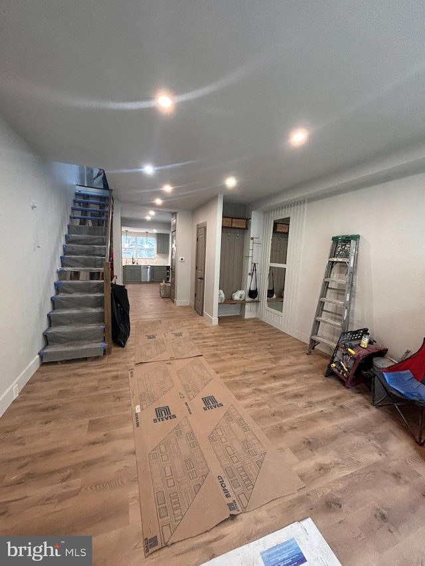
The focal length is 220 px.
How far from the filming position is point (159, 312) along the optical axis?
209 inches

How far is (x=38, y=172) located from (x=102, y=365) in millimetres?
2590

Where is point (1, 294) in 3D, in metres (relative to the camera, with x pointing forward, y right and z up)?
(1.96, -1.91, -0.11)

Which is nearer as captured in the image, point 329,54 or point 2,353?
point 329,54

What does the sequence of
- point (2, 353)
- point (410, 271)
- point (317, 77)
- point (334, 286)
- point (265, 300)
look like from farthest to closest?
point (265, 300) > point (334, 286) > point (410, 271) > point (2, 353) > point (317, 77)

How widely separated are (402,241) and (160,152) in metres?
3.03

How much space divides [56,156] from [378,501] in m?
4.59

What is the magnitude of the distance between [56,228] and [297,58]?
3692 millimetres

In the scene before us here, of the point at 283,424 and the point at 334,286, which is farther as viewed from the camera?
the point at 334,286

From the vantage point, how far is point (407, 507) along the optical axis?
1.35m

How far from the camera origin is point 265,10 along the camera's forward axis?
1.03 metres

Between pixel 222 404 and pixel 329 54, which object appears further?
pixel 222 404

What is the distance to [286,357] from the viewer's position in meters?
3.24

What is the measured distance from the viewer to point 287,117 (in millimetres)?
1813

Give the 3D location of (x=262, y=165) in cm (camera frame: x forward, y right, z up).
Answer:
(285, 66, 155)

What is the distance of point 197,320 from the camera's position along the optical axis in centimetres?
482

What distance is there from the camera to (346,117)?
178cm

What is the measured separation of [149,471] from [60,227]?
373 centimetres

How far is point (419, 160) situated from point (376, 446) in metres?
2.69

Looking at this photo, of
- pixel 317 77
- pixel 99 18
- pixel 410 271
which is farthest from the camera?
pixel 410 271

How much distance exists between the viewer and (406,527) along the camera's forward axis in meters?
1.24

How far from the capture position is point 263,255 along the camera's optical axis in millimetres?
4996

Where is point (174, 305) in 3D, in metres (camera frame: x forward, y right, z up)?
(6.08, -1.07, -0.63)
